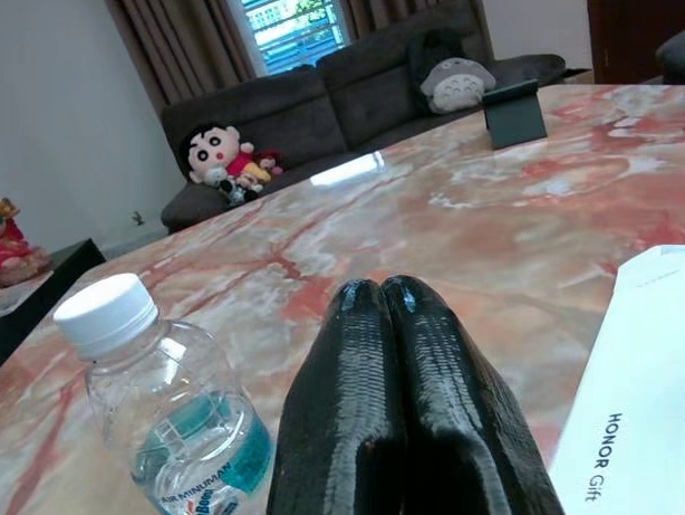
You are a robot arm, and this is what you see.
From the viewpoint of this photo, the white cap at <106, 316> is 15.0 cm away.
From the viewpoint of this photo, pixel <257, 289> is 45.8 cm away.
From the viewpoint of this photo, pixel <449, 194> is 50.2 cm away.
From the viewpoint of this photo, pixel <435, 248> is 40.2 cm away.
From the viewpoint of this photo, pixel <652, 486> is 14.4 cm away.
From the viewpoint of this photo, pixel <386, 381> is 6.1 cm away.
